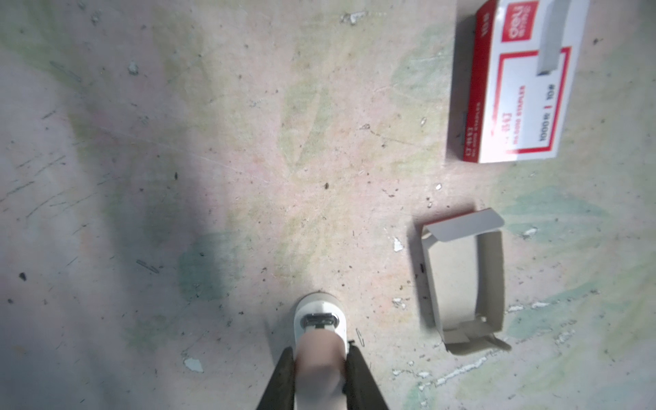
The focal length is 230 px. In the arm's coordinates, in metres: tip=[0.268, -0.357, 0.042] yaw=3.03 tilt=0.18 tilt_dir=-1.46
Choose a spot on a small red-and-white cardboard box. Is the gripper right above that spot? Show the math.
Small red-and-white cardboard box: pixel (529, 35)
Where the gripper would land: (317, 356)
Error right in the picture ~ 0.071 m
Error up in the picture ~ 0.110 m
Picture right, in the arm's axes = (cos(yaw), sin(yaw)) = (cos(3.03), sin(3.03)) = (-0.994, 0.111)
Picture up, in the arm's axes = (-sin(yaw), cos(yaw)) = (-0.111, -0.994)
Move = error right * picture right + error up * picture up = 0.071 * (-0.994, 0.111) + 0.110 * (-0.111, -0.994) = (-0.083, -0.101) m
Target = tip + move = (0.268, -0.357) + (-0.083, -0.101) = (0.185, -0.458) m
Length of the move = sqrt((-0.083)**2 + (-0.101)**2) = 0.131 m
Lined up (within 0.02 m)? 0.131 >= 0.02, so no
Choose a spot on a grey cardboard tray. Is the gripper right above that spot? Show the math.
Grey cardboard tray: pixel (461, 241)
Where the gripper would land: (317, 356)
Error right in the picture ~ 0.070 m
Error up in the picture ~ 0.035 m
Picture right, in the arm's axes = (cos(yaw), sin(yaw)) = (cos(3.03), sin(3.03)) = (-0.994, 0.111)
Picture up, in the arm's axes = (-sin(yaw), cos(yaw)) = (-0.111, -0.994)
Move = error right * picture right + error up * picture up = 0.070 * (-0.994, 0.111) + 0.035 * (-0.111, -0.994) = (-0.073, -0.027) m
Target = tip + move = (0.268, -0.357) + (-0.073, -0.027) = (0.195, -0.384) m
Length of the move = sqrt((-0.073)**2 + (-0.027)**2) = 0.078 m
Lined up (within 0.02 m)? 0.078 >= 0.02, so no
